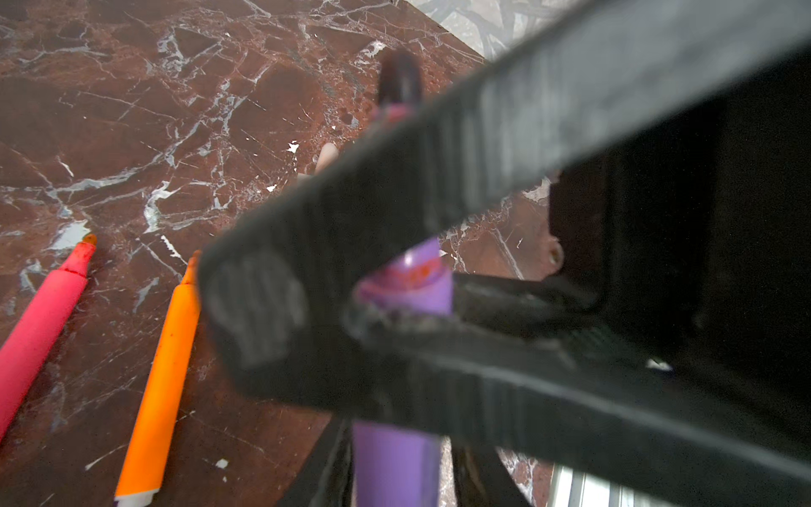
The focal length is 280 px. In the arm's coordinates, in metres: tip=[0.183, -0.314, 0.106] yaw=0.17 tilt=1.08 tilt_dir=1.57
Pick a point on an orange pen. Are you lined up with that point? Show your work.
Orange pen: pixel (139, 481)
Where the gripper would land if it went straight down: (354, 435)
Offset right in the picture ≈ -0.095 m
Offset up in the picture ≈ -0.017 m
Picture right, in the arm's axes = (cos(yaw), sin(yaw)) = (cos(0.17), sin(0.17)) = (0.986, 0.169)
Picture up, in the arm's axes = (-sin(yaw), cos(yaw)) = (-0.169, 0.986)
Move = offset right × picture right + offset up × picture up = -0.095 × (0.986, 0.169) + (-0.017) × (-0.169, 0.986) = (-0.091, -0.033) m
New position = tip + move = (0.183, -0.314) + (-0.091, -0.033) = (0.092, -0.347) m
Distance to move = √((-0.091)² + (-0.033)²) = 0.097 m
Lined up (within 0.02 m)? 0.097 ≥ 0.02, so no
